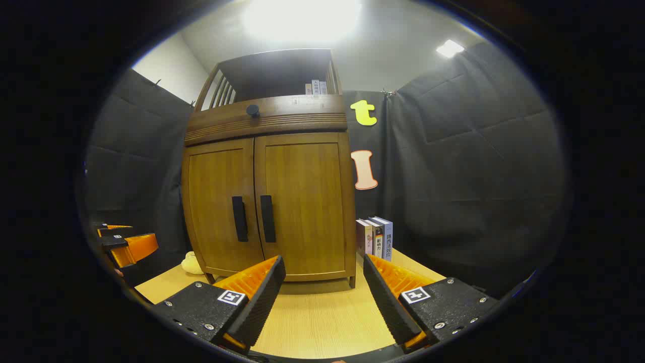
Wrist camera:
Input: Along the viewing direction, how far away is the spot at 424,246, in centimetres? No need to be exact. Number only.
Output: 74
Input: What's farther from the viewpoint: the spot at 339,98 or the spot at 445,136?
Output: spot at 445,136
Input: Quick one: depth of the spot at 351,204, in centimetres? No need to be exact. Number only.
Output: 45
Input: Say how far the spot at 351,204 is from the spot at 445,136. (in centimetres) No need to be exact. Number only.
Output: 71
Input: For this photo, is the spot at 242,93 or the spot at 351,64 closer to the camera?
Output: spot at 242,93
